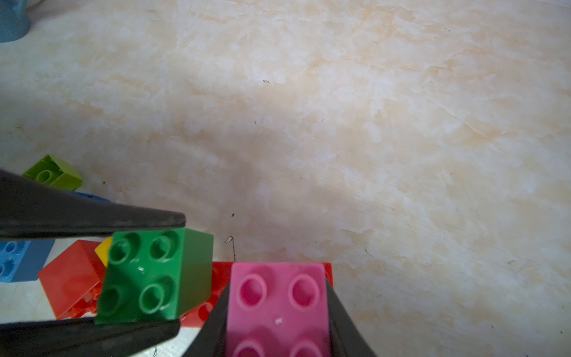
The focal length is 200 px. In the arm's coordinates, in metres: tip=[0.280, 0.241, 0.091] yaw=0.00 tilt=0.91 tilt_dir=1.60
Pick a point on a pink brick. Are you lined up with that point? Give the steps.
Pink brick: pixel (278, 303)
Going straight down, the gripper lands at: (279, 285)
Error right in the image ≈ 0.001 m
Error up in the image ≈ -0.003 m
Image right, in the arm's axes = (cos(yaw), sin(yaw)) = (cos(0.00), sin(0.00)) = (1.000, 0.000)
Image up, in the arm's axes = (-sin(yaw), cos(yaw)) = (0.000, 1.000)
Move = error right × image right + error up × image up = 0.001 × (1.000, 0.000) + (-0.003) × (0.000, 1.000) = (0.001, -0.003) m
New position = tip + move = (0.280, 0.241) + (0.001, -0.003) = (0.281, 0.238) m
Length of the move = √(0.001² + (-0.003)²) = 0.003 m
Lined up (within 0.02 m)? 0.003 < 0.02, so yes
